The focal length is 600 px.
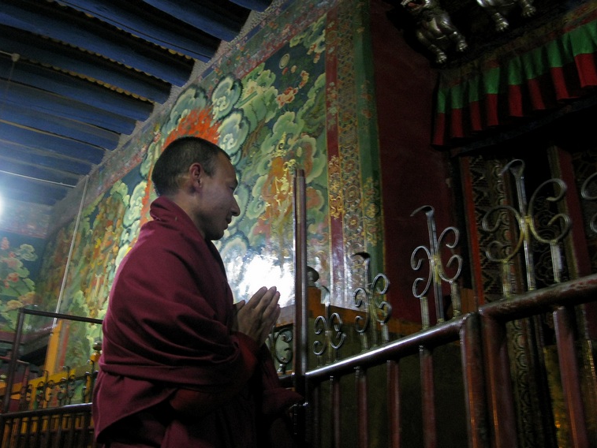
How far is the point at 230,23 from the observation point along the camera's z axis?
5406 mm

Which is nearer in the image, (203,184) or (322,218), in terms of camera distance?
(203,184)

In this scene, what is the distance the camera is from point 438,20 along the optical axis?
3.90 metres

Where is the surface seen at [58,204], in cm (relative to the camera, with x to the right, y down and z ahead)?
(-339, -27, 854)

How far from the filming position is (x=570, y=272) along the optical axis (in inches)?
129

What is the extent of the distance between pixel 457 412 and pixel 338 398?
1.20 metres

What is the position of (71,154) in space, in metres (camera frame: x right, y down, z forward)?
(-2.82, -0.87, 7.49)

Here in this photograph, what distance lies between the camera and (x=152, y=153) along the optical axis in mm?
6284

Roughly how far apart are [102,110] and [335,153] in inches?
156

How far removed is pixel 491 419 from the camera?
122 cm

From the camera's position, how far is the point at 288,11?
16.1ft

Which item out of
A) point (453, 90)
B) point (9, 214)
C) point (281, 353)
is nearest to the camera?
point (281, 353)

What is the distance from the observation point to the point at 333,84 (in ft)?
13.3

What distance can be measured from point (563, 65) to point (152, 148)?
13.8 ft

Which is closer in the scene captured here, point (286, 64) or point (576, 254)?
point (576, 254)

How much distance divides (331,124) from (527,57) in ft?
4.12

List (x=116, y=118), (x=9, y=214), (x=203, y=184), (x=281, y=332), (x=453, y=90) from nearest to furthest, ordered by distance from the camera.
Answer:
(x=203, y=184)
(x=281, y=332)
(x=453, y=90)
(x=116, y=118)
(x=9, y=214)

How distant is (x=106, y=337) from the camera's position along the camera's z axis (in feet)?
4.66

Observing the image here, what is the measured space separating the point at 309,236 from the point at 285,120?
108 cm

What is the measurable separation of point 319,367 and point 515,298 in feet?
2.43

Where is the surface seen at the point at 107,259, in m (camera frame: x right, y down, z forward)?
(-2.02, 0.37, 6.38)

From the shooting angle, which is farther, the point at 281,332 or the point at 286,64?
the point at 286,64

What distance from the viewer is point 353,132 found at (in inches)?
148
